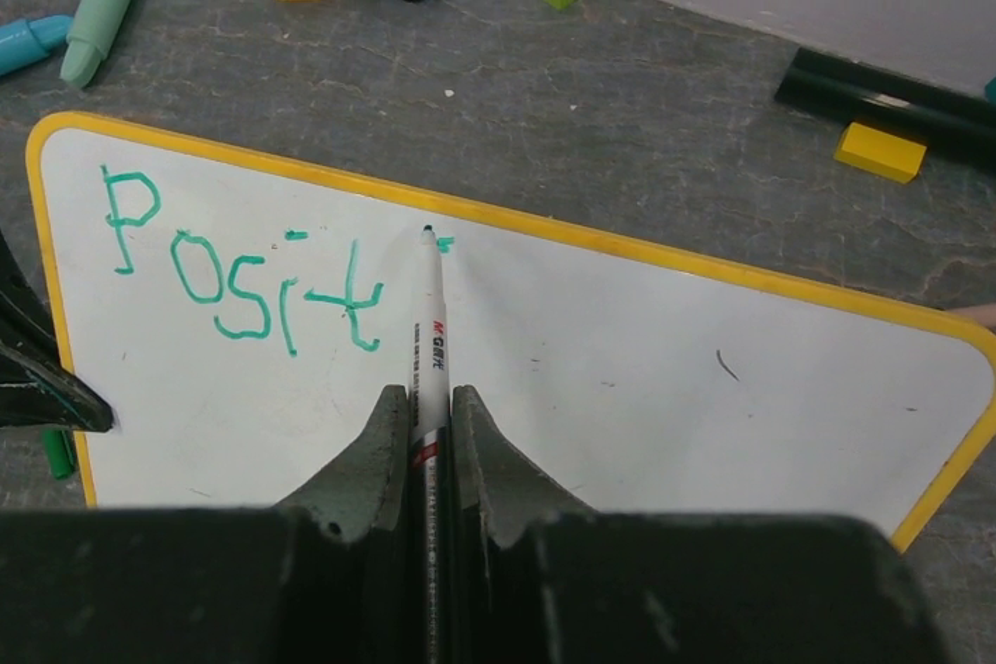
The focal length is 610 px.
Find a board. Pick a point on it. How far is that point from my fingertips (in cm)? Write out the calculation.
Where the fingertips would meet: pixel (437, 398), depth: about 14.9 cm
Board: pixel (704, 383), depth: about 20.3 cm
Ahead = object depth - fingertip depth = 20.3 - 14.9 = 5.4 cm
Right of the fingertips: about 8.9 cm
Down from the fingertips: about 0.1 cm
Distance = sqrt(ahead^2 + right^2 + down^2) = sqrt(5.4^2 + 8.9^2 + 0.1^2) = 10.4 cm
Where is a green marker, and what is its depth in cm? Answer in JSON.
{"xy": [94, 17], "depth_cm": 51.2}
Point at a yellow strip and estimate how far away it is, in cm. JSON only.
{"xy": [467, 210], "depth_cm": 19.9}
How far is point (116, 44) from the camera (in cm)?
53.5
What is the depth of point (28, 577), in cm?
3.2
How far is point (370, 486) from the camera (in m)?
0.087
